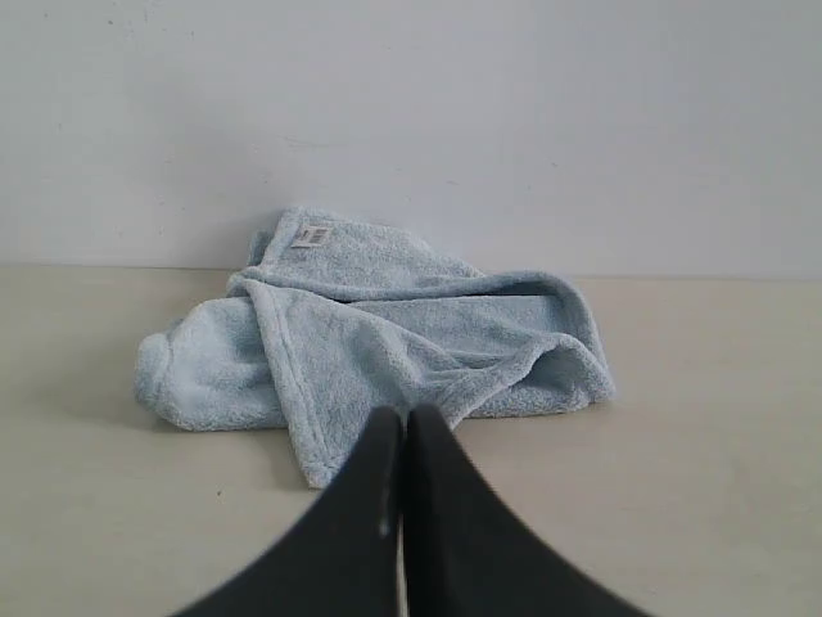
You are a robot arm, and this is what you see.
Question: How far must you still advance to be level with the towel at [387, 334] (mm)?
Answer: 363

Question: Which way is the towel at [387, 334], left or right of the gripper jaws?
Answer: left

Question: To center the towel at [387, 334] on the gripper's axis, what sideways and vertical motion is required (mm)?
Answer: left by 13, down by 146

